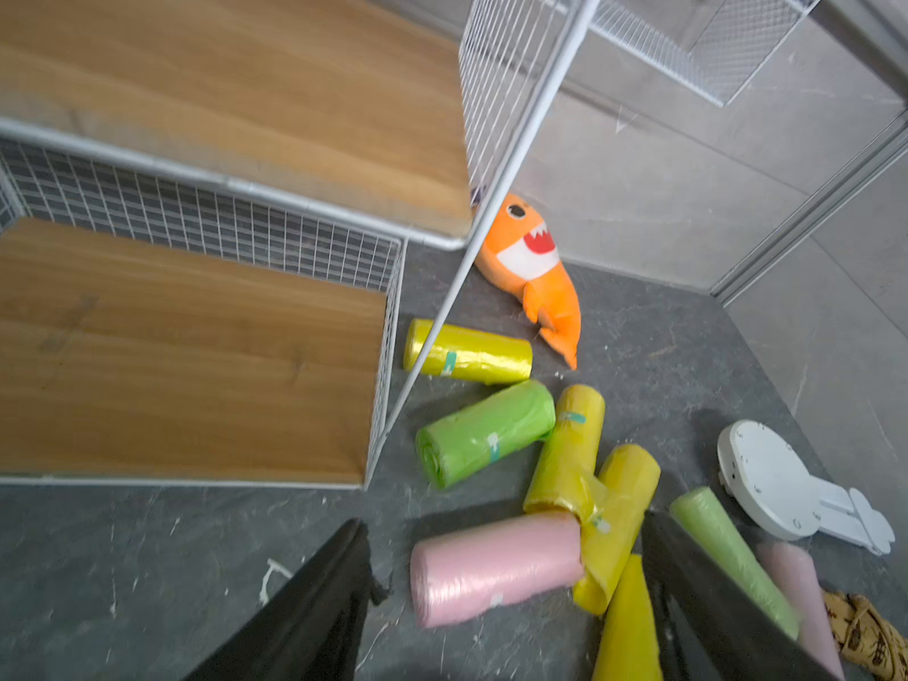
Q1. To reach the yellow roll near [473, 356] in this image, which way should the pink roll near [480, 568] go vertically?
A1. up

Q2. The green roll near [476, 436] remains still. In the picture, must the pink roll near [480, 568] travel down or up to get to it?
A2. up

